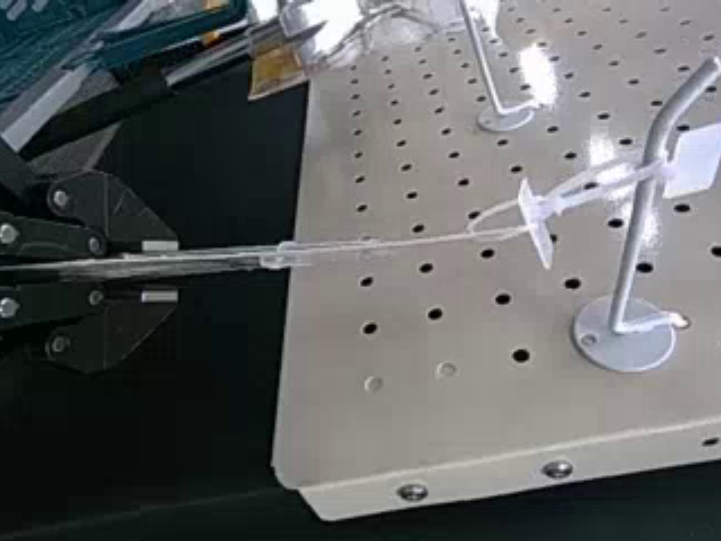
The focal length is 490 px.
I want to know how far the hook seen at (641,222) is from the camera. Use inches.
roughly 5.4 in
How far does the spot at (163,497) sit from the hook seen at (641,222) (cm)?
roughly 19.4 cm
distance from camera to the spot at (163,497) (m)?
roughly 0.190 m
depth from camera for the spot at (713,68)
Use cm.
roughly 10.7 cm
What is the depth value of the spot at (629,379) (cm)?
roughly 16.9 cm
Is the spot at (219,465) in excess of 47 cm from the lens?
no
